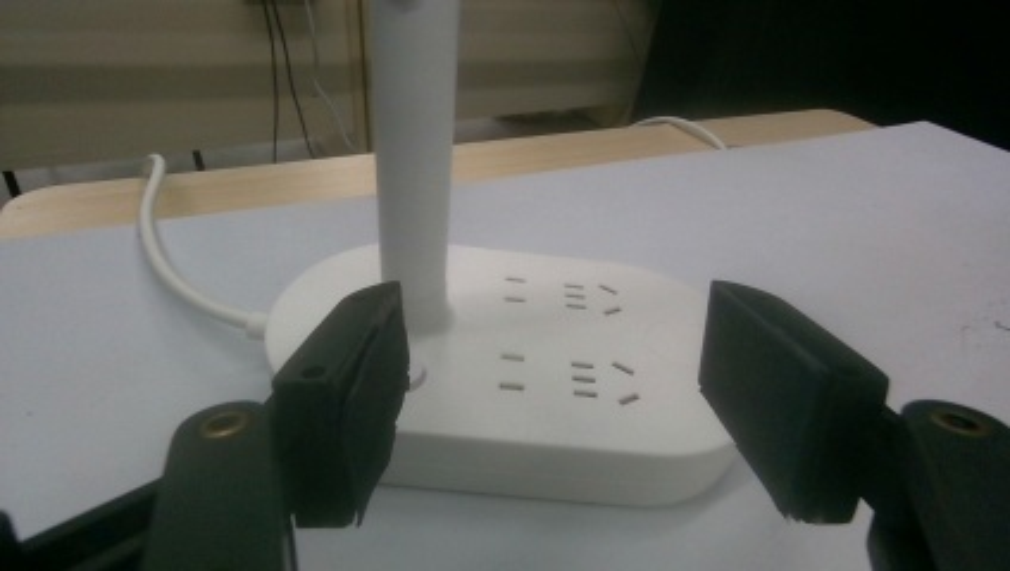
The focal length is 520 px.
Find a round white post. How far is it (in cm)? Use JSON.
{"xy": [410, 155], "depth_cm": 14.2}
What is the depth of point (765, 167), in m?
0.408
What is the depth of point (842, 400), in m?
0.067
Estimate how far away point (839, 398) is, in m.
0.068
